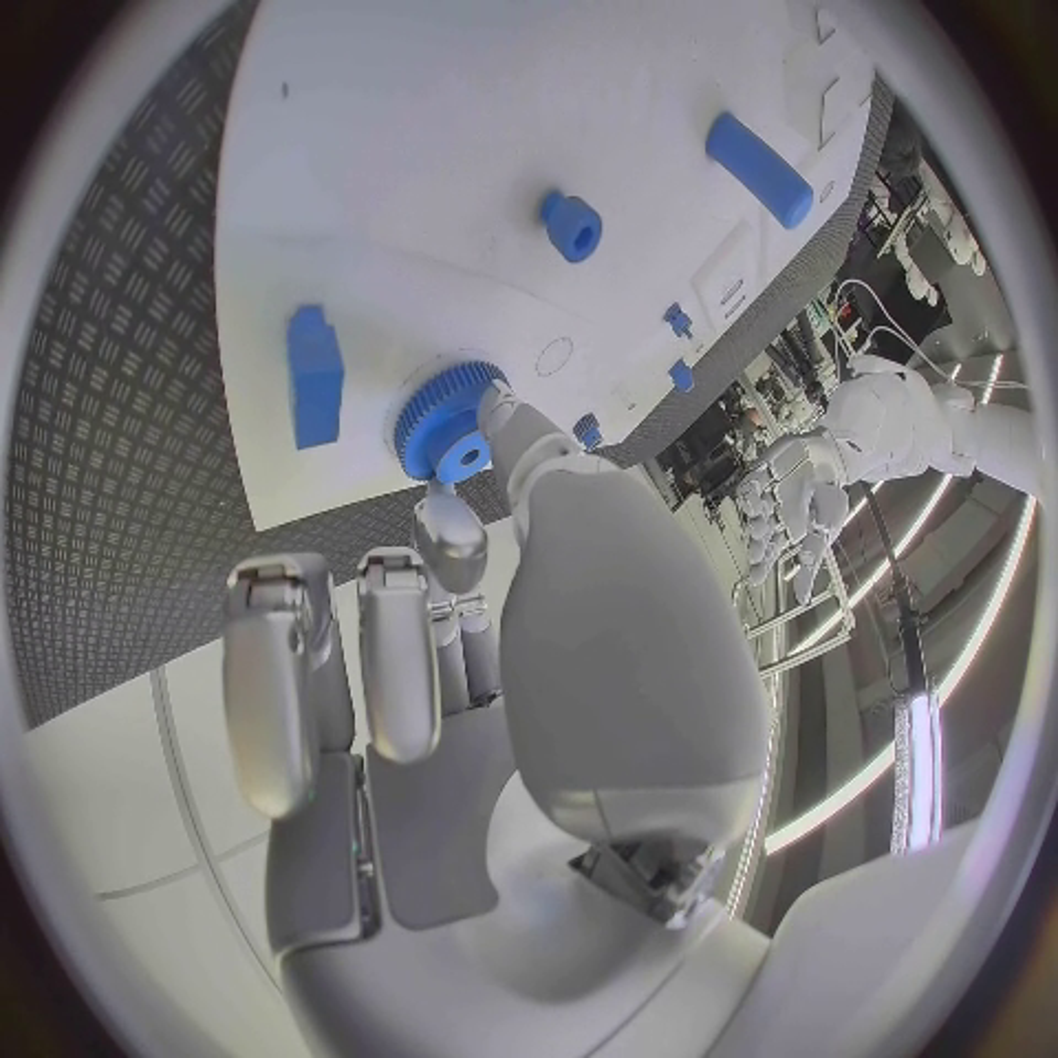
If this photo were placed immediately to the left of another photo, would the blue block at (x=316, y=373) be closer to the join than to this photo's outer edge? No.
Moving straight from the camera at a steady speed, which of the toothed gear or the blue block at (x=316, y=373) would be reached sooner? The blue block.
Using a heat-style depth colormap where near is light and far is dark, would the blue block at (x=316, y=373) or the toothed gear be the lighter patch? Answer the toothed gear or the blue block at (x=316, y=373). The blue block.
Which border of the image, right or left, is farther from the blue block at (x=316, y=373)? Right.
